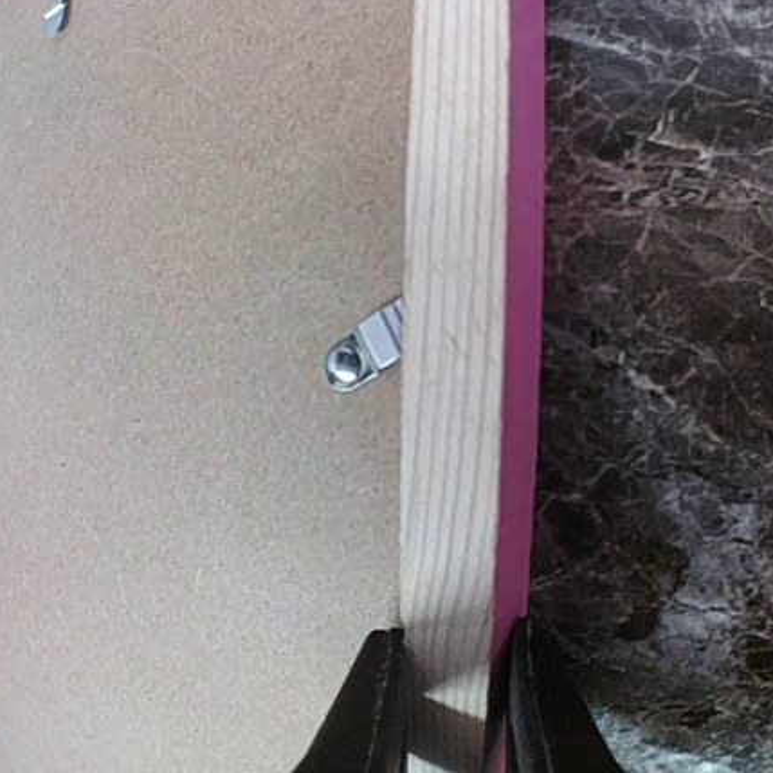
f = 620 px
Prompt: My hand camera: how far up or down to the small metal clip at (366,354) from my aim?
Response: Up by 4.3 cm

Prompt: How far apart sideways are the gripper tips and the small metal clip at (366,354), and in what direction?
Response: Left by 1.5 cm

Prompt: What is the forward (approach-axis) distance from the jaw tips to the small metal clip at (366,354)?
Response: Around 2.6 cm

